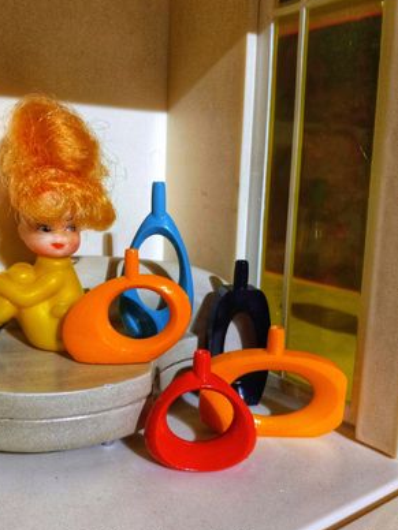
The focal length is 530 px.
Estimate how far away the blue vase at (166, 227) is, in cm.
20.7
